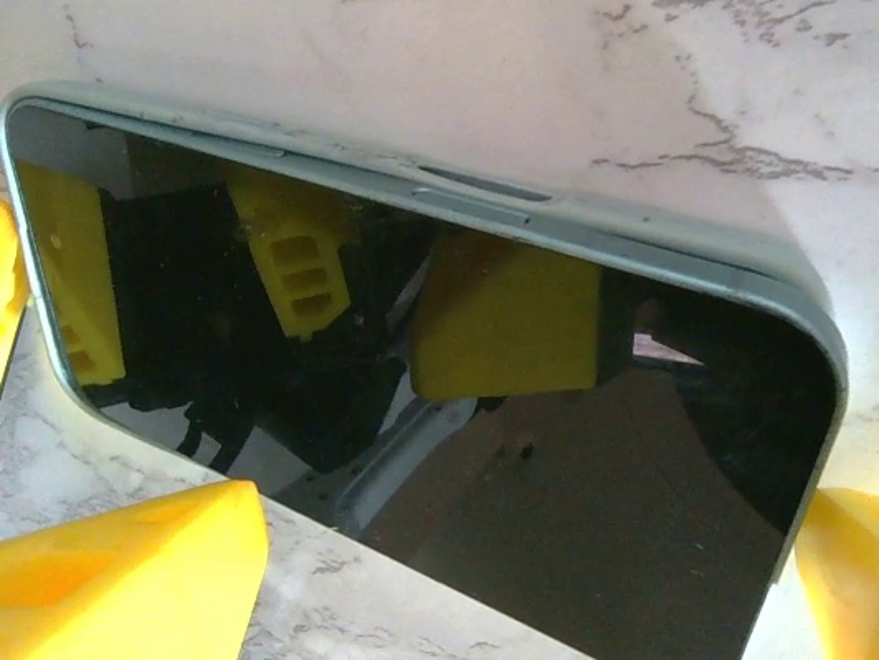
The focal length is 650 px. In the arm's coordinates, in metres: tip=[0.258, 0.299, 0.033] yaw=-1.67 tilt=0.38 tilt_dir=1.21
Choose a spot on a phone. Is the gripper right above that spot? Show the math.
Phone: pixel (567, 402)
Spot straight below the gripper: (559, 472)
Offset right in the image ≈ 0.002 m
Offset up in the image ≈ 0.013 m
Image right, in the arm's axes = (cos(yaw), sin(yaw)) = (cos(-1.67), sin(-1.67)) = (-0.099, -0.995)
Image up, in the arm's axes = (-sin(yaw), cos(yaw)) = (0.995, -0.099)
Move = offset right × image right + offset up × image up = 0.002 × (-0.099, -0.995) + 0.013 × (0.995, -0.099) = (0.013, -0.003) m
Target = tip + move = (0.258, 0.299) + (0.013, -0.003) = (0.271, 0.296) m
Length of the move = √(0.013² + (-0.003)²) = 0.013 m
Lined up (within 0.02 m)? 0.013 < 0.02, so yes
